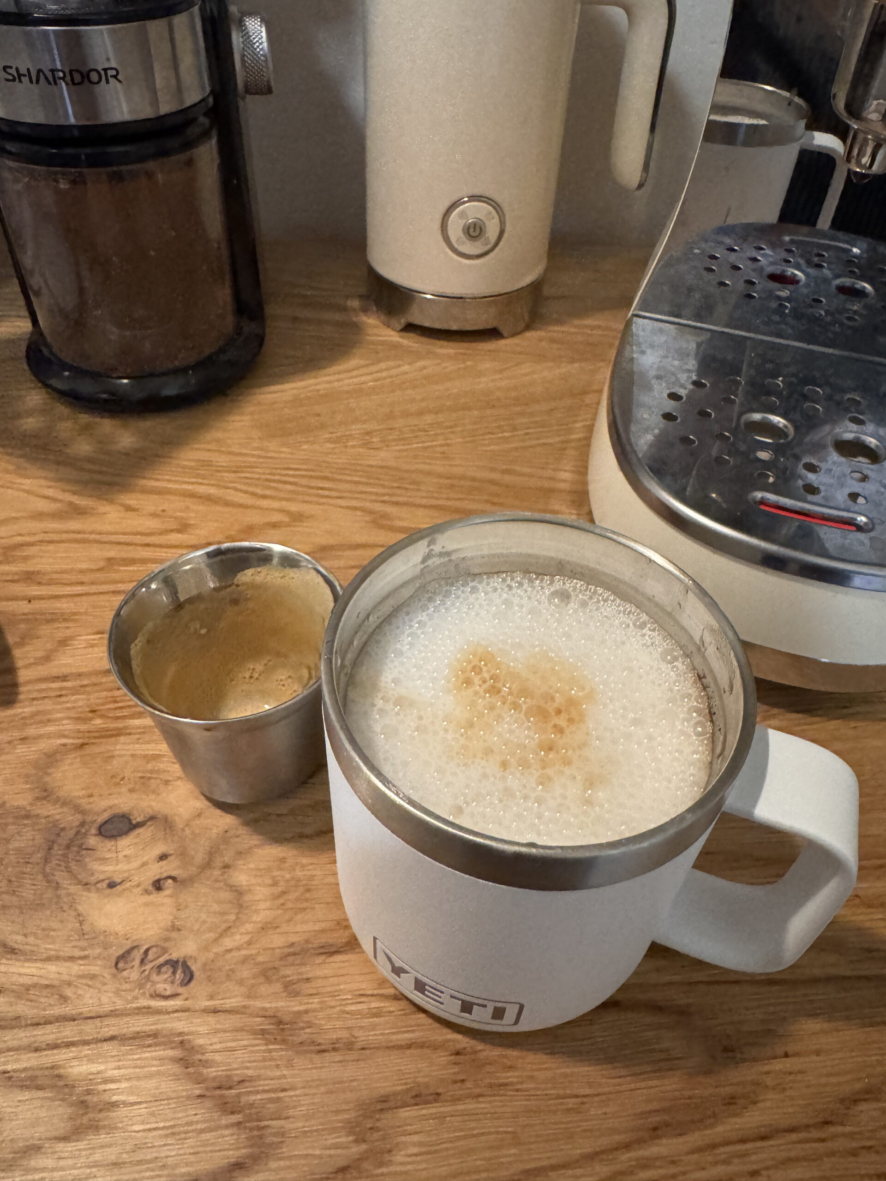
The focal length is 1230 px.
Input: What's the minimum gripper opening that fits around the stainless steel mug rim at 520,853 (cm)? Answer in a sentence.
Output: The stainless steel mug rim at 520,853 has a width of 8.4 centimeters.
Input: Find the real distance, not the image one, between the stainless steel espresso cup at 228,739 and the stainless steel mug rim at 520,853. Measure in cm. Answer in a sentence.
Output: A straight line from the stainless steel espresso cup at 228,739 to the stainless steel mug rim at 520,853 would be 11.7 centimeters long.
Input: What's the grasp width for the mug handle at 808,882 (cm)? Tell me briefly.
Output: Edge to edge, the mug handle at 808,882 spans 3.7 centimeters.
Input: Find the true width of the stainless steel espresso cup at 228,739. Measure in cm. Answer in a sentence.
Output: The estimated width of the stainless steel espresso cup at 228,739 is 6.6 centimeters.
